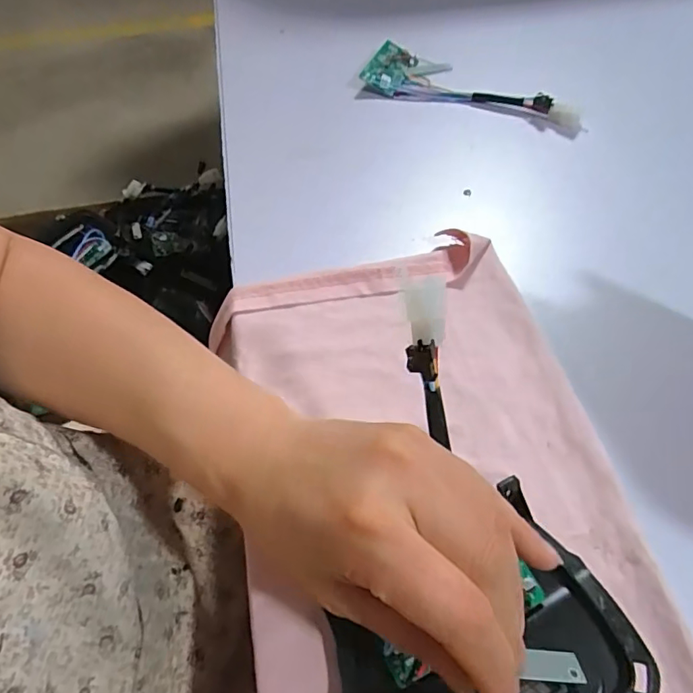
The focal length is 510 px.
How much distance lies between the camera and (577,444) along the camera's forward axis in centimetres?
29.1

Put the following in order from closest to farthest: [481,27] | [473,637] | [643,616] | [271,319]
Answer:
1. [473,637]
2. [643,616]
3. [271,319]
4. [481,27]

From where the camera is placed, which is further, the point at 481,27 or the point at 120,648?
the point at 481,27

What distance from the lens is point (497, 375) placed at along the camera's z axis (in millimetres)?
325

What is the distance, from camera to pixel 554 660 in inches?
8.14

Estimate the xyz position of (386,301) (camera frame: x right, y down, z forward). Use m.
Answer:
(0.028, -0.032, 0.361)

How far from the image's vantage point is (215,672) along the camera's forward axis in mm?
311

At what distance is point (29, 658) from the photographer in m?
0.204

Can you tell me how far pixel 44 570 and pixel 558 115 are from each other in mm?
522

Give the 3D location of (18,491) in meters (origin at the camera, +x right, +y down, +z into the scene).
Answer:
(-0.131, 0.058, 0.205)

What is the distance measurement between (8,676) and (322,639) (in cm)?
12.6

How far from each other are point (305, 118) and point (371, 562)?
80.5 centimetres

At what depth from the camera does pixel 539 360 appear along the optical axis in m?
0.329

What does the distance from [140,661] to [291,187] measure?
81.8 centimetres

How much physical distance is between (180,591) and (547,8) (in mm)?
740

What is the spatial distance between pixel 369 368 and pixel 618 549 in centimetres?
16.8

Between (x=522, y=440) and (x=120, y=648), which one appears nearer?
(x=120, y=648)

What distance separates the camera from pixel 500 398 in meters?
0.314

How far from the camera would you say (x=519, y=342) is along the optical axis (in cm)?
33.6

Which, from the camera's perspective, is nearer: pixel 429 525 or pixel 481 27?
pixel 429 525

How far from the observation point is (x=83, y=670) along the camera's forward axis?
23.0 centimetres

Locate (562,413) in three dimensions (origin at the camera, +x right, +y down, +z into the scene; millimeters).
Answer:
(129, 40, 305)

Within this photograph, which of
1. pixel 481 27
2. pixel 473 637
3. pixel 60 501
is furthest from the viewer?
pixel 481 27
